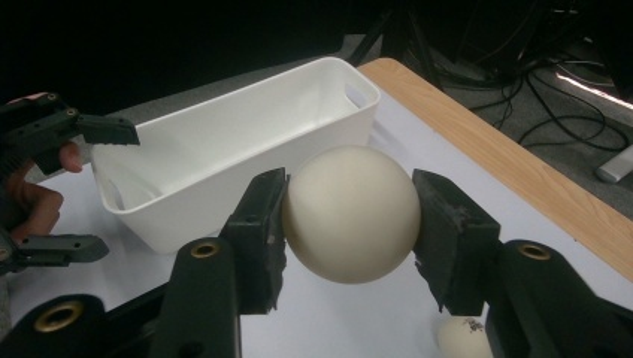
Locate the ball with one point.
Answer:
(351, 217)

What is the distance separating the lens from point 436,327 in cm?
28.8

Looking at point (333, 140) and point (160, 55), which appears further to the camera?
point (160, 55)

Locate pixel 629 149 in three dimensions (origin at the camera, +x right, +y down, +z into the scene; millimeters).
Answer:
(1179, -107, 1215)

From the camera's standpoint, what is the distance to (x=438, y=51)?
5.025 feet

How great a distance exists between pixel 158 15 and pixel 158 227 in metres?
1.028

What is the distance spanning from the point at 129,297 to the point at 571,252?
44.1 centimetres

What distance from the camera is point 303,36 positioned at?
4.414 feet

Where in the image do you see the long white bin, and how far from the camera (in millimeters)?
[226,142], 380 millimeters

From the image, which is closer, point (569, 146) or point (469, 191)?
point (469, 191)

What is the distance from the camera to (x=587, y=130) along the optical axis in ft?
4.387

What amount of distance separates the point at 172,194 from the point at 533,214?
37.5 centimetres

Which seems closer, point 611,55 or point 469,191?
point 469,191

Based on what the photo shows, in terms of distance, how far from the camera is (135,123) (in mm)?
1320

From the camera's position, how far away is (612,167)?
1162 millimetres

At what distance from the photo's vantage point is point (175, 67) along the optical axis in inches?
47.35

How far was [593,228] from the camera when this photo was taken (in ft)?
1.212

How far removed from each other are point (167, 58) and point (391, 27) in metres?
0.927

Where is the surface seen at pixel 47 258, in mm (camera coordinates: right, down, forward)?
(-159, 48, 191)
